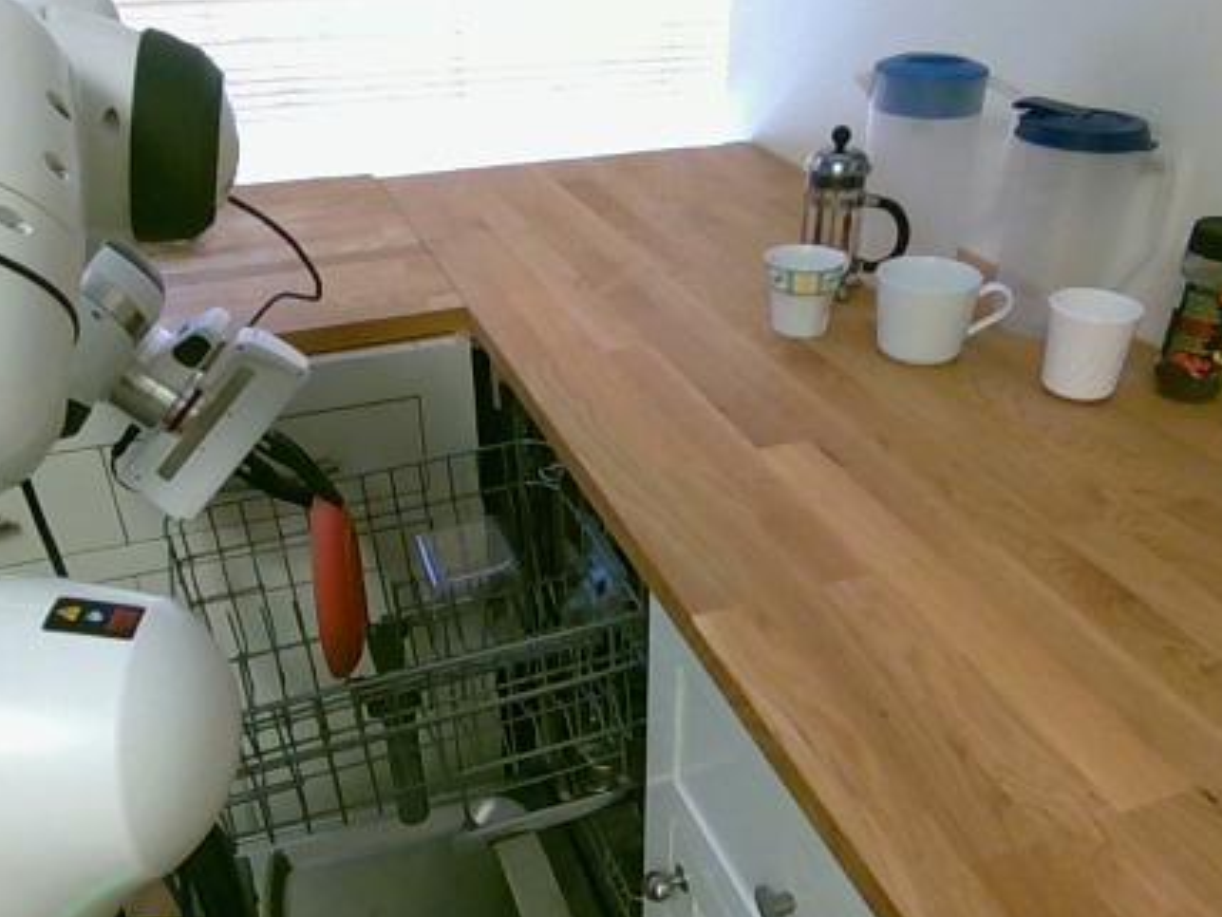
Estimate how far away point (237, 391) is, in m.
1.02
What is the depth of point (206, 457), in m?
1.04
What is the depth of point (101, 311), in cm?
87.8
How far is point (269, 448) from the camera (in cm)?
105.4
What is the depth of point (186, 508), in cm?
106.4
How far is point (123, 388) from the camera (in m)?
0.98
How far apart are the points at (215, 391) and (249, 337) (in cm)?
6.2
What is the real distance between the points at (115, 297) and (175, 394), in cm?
12.3
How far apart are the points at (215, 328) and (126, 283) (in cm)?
10.1
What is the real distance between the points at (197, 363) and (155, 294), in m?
0.09
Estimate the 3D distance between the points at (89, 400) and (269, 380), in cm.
16.5
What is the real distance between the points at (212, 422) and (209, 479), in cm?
5.8
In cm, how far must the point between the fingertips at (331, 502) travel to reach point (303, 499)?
2.9
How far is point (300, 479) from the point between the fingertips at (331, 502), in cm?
4.1
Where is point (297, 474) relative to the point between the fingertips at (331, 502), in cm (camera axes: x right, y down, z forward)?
-2.5, -2.6, -3.0
